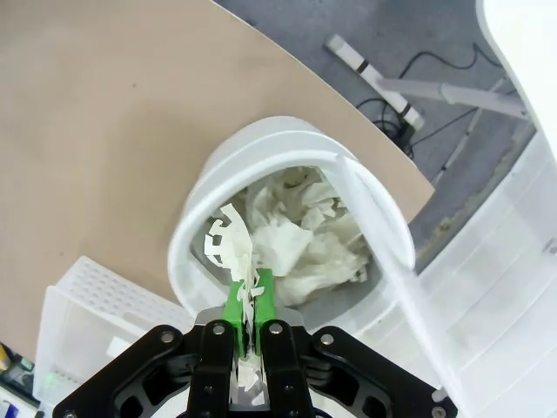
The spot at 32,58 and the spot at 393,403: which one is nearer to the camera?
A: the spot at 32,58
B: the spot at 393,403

B

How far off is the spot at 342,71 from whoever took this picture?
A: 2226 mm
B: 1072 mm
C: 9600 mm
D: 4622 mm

B

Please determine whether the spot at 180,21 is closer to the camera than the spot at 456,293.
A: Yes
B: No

A

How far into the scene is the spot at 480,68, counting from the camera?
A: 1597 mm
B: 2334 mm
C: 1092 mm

C

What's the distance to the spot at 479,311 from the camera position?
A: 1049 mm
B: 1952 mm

A

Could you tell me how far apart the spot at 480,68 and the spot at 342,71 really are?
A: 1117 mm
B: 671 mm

B

